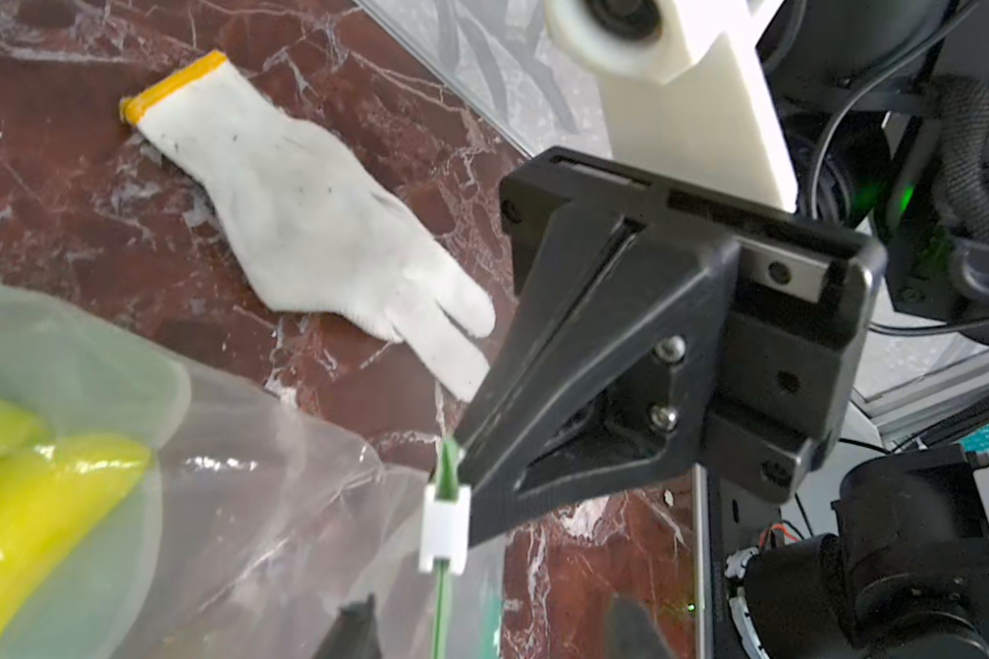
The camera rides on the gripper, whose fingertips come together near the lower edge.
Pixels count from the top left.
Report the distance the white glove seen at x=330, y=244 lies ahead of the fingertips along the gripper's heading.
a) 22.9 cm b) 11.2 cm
a)
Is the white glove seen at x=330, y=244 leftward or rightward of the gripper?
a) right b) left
b)
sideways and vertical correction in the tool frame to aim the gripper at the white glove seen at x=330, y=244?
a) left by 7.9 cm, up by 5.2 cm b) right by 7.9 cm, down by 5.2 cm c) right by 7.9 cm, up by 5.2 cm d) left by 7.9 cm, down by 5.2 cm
d)
